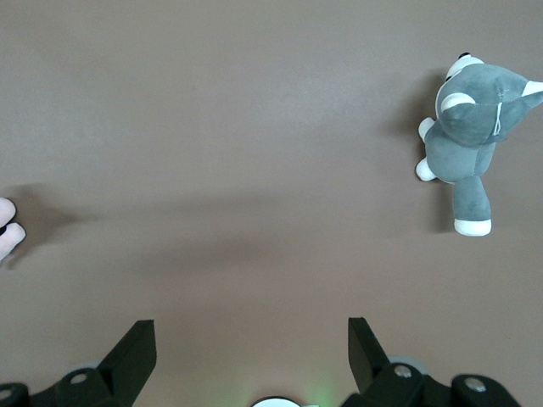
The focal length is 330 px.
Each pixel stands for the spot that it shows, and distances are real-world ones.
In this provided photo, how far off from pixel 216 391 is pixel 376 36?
30.13 inches

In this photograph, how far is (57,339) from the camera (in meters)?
0.687

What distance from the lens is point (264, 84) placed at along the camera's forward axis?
22.81 inches

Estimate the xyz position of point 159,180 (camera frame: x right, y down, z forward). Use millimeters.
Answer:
(-214, -46, 617)

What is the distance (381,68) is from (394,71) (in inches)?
0.96

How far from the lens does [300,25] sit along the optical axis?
559 mm

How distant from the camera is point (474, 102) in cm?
43.5

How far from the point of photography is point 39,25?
1.869ft

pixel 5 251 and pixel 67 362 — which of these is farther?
pixel 67 362

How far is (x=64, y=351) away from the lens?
27.21 inches

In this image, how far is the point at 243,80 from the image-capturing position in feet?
1.900

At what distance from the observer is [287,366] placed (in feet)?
2.244

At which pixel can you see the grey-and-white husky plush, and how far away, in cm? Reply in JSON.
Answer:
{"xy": [469, 140], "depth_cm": 47.3}

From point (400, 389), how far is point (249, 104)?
55.0 centimetres

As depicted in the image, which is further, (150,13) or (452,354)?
(452,354)

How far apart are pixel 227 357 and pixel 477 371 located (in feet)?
1.700

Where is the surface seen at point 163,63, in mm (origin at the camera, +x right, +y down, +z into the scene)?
(-195, -251, 577)

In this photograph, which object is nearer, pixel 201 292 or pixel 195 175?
pixel 195 175
